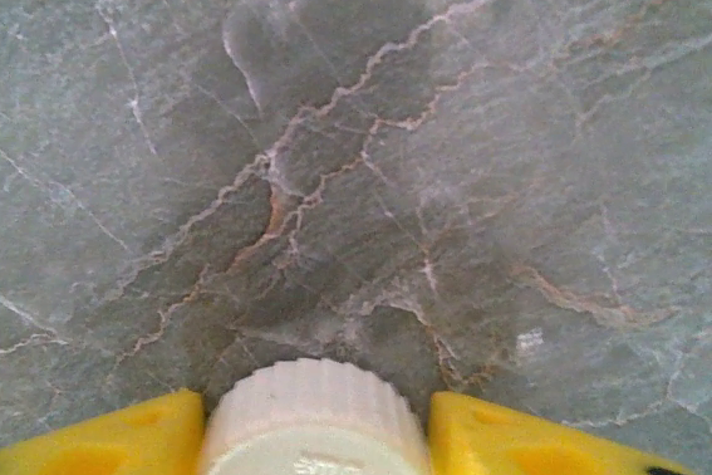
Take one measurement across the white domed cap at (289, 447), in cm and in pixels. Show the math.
True size ≈ 3.7 cm
Endpoints: (204, 447), (425, 447)
Apparent size = 425 - 204 = 221 px
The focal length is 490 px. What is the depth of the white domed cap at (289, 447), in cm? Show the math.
Distance = focal length · true size / apparent size = 490 · 3.7 / 221 = 8.2 cm
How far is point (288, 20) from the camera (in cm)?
7.3
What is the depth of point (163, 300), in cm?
8.7
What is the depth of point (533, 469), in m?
0.07
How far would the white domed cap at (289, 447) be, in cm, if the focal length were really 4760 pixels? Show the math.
Distance = focal length · true size / apparent size = 4760 · 3.7 / 221 = 79.7 cm
